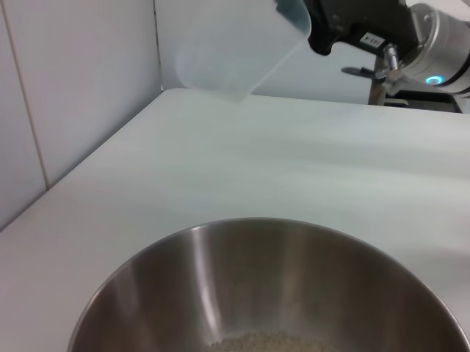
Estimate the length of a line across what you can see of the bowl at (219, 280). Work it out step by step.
Physical size ~ 20.0 cm
Edge pixels: (103, 285), (424, 285)
Apparent size = 424 - 103 = 321 px
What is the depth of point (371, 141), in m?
0.655
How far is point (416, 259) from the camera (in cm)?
44.2
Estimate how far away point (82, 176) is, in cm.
57.8
